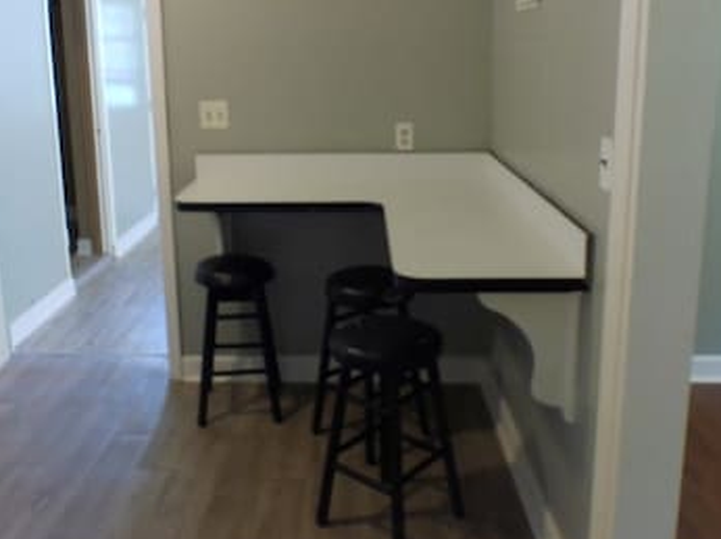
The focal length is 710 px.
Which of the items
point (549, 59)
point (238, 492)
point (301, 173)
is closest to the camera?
point (549, 59)

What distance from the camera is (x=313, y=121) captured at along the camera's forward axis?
286 centimetres

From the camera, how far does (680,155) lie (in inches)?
53.9

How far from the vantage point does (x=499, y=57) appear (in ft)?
8.74

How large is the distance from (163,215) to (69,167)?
2222 millimetres

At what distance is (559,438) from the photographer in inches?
78.5

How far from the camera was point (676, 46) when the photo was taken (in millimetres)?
1312

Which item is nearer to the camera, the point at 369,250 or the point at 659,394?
the point at 659,394

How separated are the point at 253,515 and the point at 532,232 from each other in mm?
1220

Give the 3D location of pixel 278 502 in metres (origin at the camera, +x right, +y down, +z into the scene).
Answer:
(-0.27, 0.73, 2.34)

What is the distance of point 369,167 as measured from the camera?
2.88 metres

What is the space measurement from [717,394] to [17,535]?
262cm

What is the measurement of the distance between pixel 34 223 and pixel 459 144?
2319 mm

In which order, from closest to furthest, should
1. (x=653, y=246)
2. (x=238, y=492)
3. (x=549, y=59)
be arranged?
(x=653, y=246)
(x=549, y=59)
(x=238, y=492)

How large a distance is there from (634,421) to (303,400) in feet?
5.47

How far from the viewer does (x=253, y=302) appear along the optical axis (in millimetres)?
2976

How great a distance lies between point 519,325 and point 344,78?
1.45 metres

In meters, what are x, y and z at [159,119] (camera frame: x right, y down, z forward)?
(-0.83, -0.62, 2.82)

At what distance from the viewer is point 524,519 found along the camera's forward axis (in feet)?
7.47

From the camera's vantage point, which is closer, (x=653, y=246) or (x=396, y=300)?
(x=653, y=246)

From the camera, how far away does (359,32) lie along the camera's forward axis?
2.77 m

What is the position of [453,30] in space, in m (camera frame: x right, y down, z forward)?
(0.37, -0.96, 2.77)

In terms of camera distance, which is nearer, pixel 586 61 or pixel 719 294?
pixel 586 61
